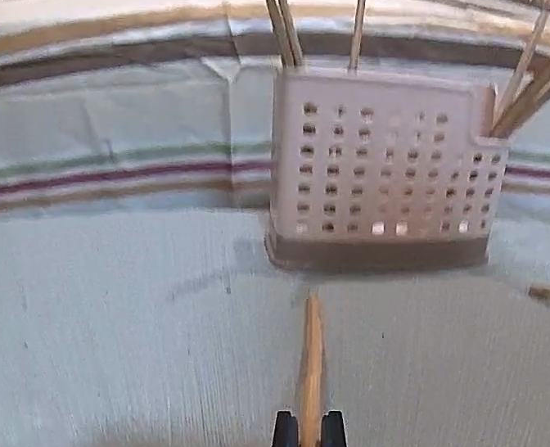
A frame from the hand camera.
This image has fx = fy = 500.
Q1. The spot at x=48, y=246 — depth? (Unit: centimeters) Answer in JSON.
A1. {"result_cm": 40.6}

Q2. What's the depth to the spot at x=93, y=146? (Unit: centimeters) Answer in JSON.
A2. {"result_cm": 55.1}

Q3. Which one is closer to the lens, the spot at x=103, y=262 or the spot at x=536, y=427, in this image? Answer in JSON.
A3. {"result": "spot at x=536, y=427"}

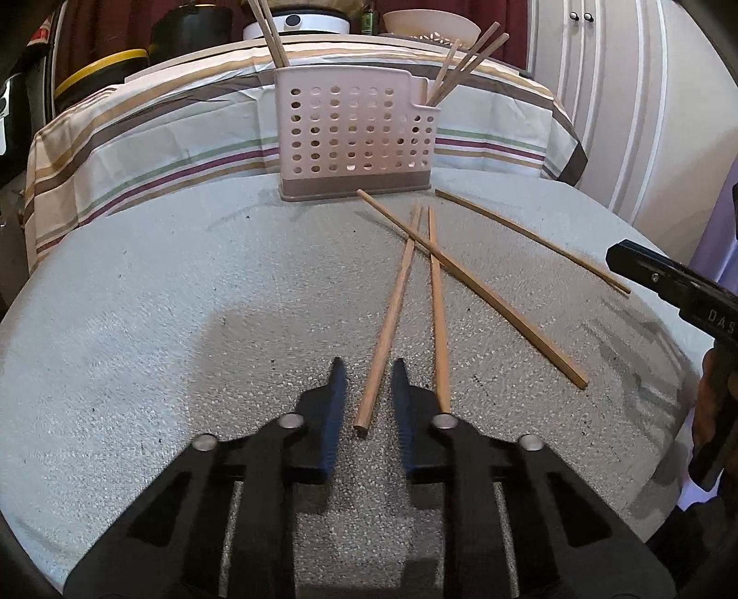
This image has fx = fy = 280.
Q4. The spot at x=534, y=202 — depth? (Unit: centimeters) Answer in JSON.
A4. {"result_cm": 34.6}

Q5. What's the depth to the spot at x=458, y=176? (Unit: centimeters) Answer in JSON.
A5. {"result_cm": 39.5}

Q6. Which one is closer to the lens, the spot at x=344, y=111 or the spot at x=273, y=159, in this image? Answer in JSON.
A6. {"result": "spot at x=344, y=111"}

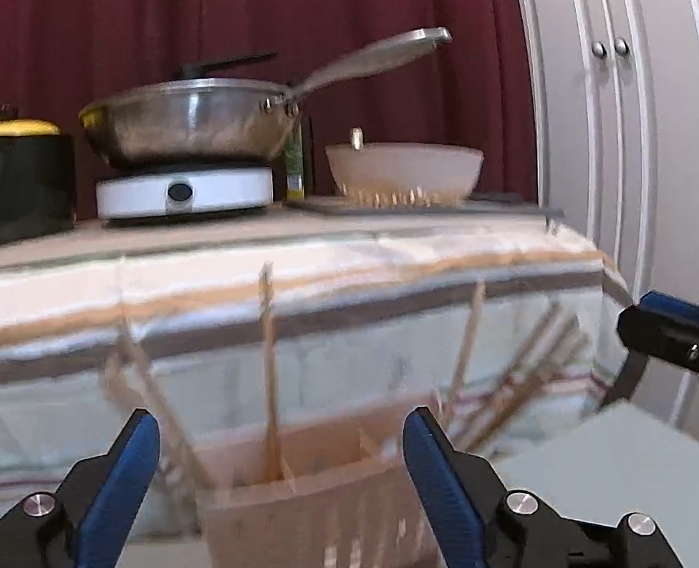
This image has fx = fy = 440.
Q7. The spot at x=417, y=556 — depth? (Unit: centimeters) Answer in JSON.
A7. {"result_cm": 29.8}

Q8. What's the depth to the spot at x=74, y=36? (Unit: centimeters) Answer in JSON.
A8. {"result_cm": 69.3}

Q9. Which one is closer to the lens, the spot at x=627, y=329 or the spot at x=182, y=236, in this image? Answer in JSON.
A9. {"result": "spot at x=627, y=329"}

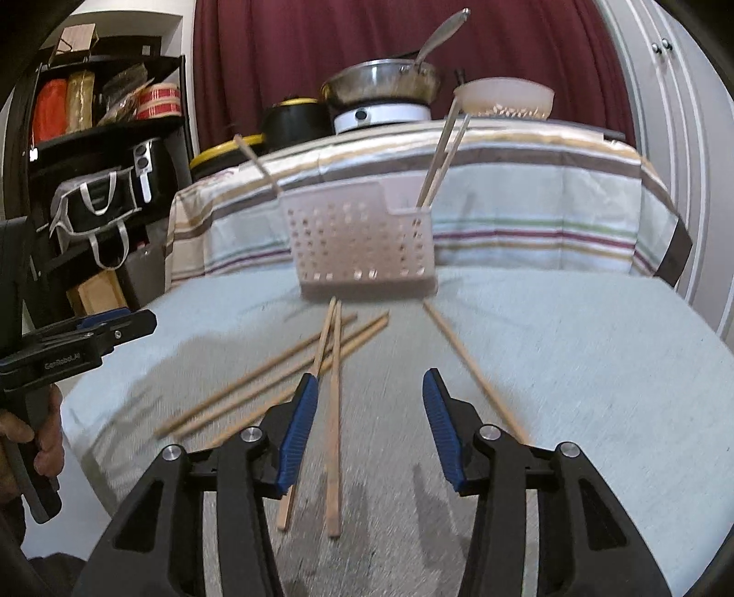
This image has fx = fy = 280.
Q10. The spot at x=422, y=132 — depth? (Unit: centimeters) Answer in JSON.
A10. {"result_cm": 45.6}

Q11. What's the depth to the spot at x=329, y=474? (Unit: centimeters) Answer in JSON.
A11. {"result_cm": 14.8}

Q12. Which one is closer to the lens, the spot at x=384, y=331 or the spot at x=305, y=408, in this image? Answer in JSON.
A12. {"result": "spot at x=305, y=408"}

